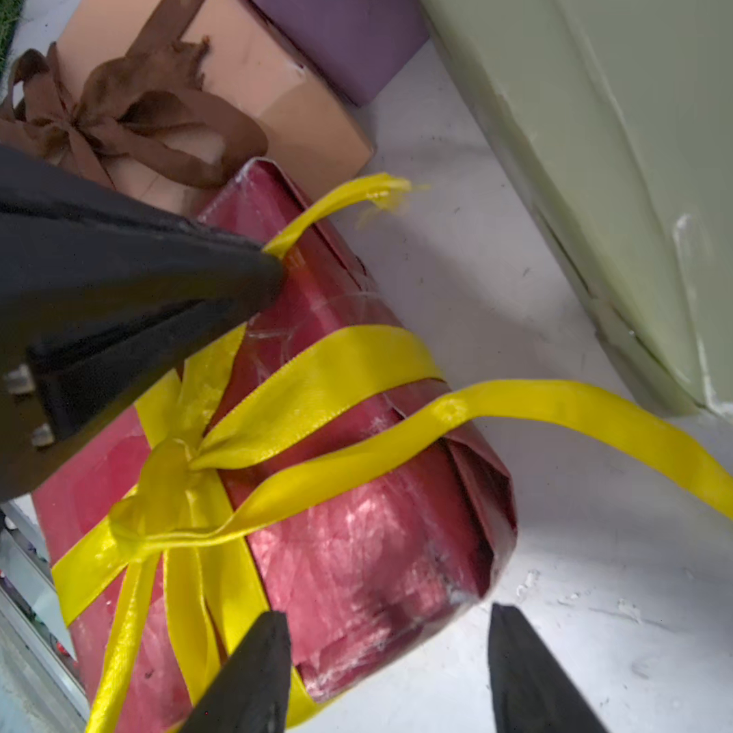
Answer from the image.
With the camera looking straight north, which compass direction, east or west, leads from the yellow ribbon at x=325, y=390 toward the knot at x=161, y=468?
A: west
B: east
A

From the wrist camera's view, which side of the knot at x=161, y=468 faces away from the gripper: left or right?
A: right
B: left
B

